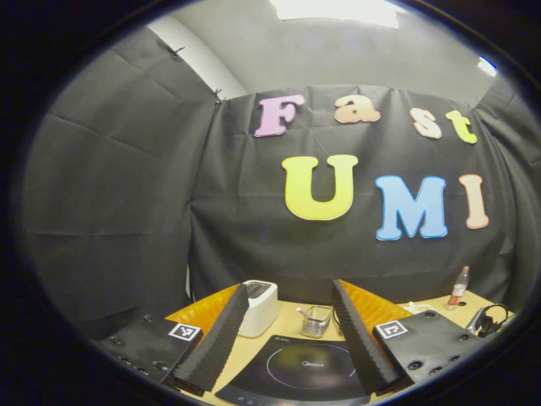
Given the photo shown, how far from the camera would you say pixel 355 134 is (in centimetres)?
78.6

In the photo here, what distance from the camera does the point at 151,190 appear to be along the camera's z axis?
68.1 cm

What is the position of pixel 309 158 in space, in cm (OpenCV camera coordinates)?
(18.7, -24.7, 83.2)

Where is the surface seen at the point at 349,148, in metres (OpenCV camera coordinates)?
(0.379, -0.309, 0.783)

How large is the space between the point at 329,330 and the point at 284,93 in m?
1.482

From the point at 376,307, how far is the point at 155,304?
34.63 inches

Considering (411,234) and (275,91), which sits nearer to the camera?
(411,234)

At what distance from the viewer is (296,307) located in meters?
0.668

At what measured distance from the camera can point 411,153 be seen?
65.8 cm

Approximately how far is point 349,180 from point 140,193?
919 mm

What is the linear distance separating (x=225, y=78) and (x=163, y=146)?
1.942m

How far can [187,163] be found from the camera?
2.961 feet

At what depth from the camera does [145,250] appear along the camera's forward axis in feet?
1.998

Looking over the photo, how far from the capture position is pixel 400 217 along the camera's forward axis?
62.3 cm

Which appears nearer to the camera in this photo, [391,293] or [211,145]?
[391,293]

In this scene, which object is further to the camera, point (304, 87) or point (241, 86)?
point (241, 86)

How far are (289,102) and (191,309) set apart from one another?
120.7 cm

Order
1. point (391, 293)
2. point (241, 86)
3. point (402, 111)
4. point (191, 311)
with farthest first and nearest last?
point (241, 86)
point (402, 111)
point (391, 293)
point (191, 311)

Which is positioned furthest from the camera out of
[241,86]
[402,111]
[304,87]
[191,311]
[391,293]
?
[241,86]

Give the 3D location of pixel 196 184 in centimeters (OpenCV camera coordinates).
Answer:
(-41.9, -12.2, 95.9)

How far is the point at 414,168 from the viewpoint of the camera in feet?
2.104

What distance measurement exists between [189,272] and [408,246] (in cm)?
112.9

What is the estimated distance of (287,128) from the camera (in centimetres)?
92.2
